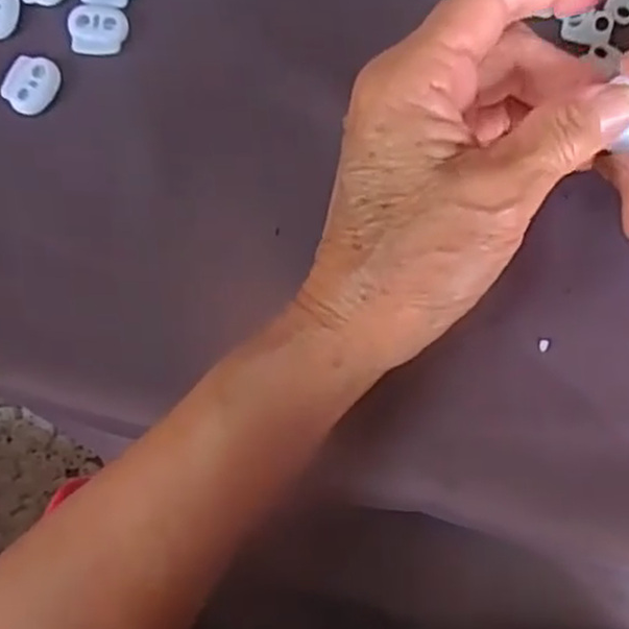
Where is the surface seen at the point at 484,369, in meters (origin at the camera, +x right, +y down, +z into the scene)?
(0.061, 0.020, 0.281)

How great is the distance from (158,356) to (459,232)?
0.417 feet

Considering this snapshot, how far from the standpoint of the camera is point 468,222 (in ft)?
0.734

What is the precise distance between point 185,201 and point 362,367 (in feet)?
0.366

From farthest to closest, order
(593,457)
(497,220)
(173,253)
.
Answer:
(173,253) → (593,457) → (497,220)

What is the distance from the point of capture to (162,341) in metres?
0.296

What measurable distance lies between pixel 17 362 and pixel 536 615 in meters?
0.235

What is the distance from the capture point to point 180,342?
295mm

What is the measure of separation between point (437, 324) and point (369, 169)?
0.049 metres

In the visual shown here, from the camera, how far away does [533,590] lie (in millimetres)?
325

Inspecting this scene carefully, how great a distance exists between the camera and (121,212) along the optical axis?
0.998 ft

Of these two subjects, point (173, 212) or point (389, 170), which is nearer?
point (389, 170)

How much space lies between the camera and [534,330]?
0.283m

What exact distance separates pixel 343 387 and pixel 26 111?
0.170 meters

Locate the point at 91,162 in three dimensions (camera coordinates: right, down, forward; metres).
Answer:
(-0.084, -0.057, 0.306)

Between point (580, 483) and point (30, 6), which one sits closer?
point (580, 483)

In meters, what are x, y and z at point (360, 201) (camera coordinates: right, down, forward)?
(0.013, -0.033, 0.230)

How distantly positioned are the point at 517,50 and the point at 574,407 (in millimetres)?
123

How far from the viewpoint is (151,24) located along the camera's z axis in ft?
1.025

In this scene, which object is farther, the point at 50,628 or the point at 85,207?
the point at 85,207

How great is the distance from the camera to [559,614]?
1.072 feet

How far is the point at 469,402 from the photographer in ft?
0.917

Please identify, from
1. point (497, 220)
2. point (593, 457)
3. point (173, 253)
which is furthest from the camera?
point (173, 253)
